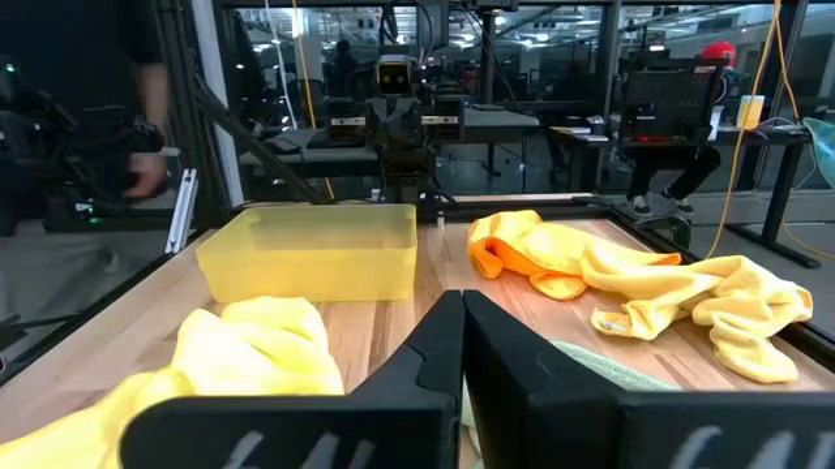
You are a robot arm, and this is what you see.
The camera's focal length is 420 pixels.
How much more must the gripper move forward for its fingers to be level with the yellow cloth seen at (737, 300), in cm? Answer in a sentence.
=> The along-axis distance from the fingertips to the yellow cloth seen at (737, 300) works out to 26.0 cm.
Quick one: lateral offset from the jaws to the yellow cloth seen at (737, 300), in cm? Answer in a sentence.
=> The lateral move that lines the hand up with the yellow cloth seen at (737, 300) is 28.9 cm to the right.
